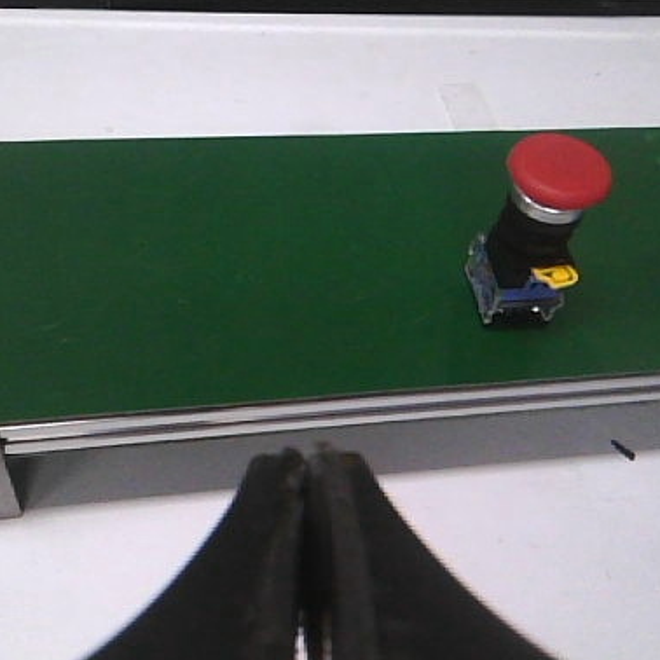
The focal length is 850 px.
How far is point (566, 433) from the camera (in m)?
0.415
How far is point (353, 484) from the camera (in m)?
0.104
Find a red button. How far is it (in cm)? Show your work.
Location: (557, 170)
Edges: (510, 171), (611, 171)
Apparent span = 611 - 510 = 101 px
True span ~ 3.7 cm
Depth = focal length * true span / apparent span = 850 * 3.7 / 101 = 31.1 cm
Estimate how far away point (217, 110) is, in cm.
52.8
